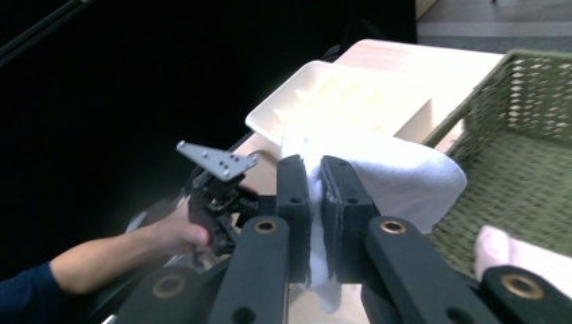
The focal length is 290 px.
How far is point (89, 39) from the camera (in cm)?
104.5
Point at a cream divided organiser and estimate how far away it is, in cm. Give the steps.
Pixel: (344, 97)
Edges: (249, 114), (427, 95)
Apparent span = sqrt((427 - 249)^2 + (114 - 95)^2) = 179 px
Real span ≈ 32.2 cm
Depth = focal length * real span / apparent span = 290 * 32.2 / 179 = 52.2 cm
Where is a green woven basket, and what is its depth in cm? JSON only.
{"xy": [511, 150], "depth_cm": 37.1}
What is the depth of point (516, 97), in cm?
35.9
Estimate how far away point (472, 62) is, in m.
0.508
